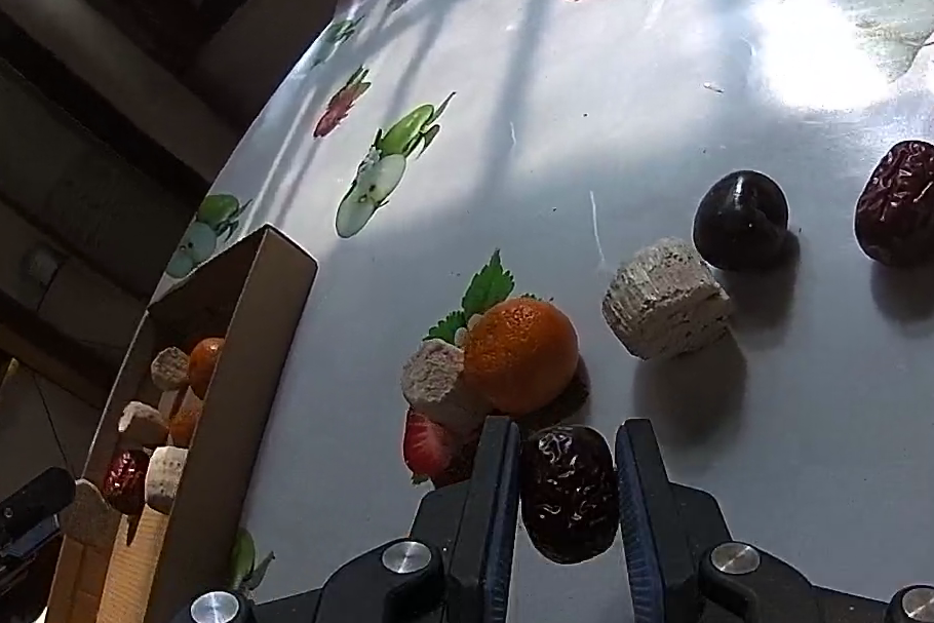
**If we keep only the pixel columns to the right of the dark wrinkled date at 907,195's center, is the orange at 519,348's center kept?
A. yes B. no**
B.

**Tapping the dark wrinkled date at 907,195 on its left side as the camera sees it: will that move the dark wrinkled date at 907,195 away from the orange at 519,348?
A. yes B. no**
A.

